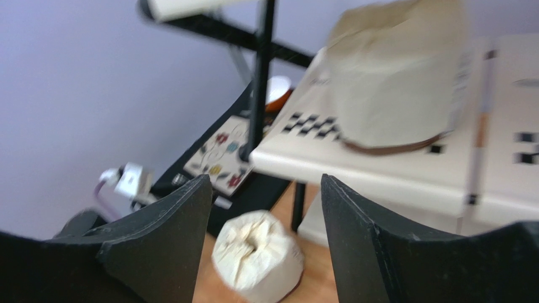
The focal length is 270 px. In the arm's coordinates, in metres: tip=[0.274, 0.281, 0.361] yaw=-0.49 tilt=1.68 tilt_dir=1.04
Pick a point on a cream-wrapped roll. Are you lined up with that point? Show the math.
Cream-wrapped roll: pixel (397, 41)
Where the gripper would land, going straight down: (317, 269)
Offset right in the image ≈ 0.105 m
Offset up in the image ≈ 0.103 m
Image right, in the arm's axes = (cos(yaw), sin(yaw)) = (cos(-0.49), sin(-0.49)) = (0.882, -0.471)
Image up, in the arm's axes = (-sin(yaw), cos(yaw)) = (0.471, 0.882)
Move = offset right × image right + offset up × image up = 0.105 × (0.882, -0.471) + 0.103 × (0.471, 0.882) = (0.141, 0.041) m
New position = tip + move = (0.274, 0.281) + (0.141, 0.041) = (0.415, 0.322) m
Length of the move = √(0.141² + 0.041²) = 0.147 m
Lined up (within 0.02 m)? 0.147 ≥ 0.02, so no
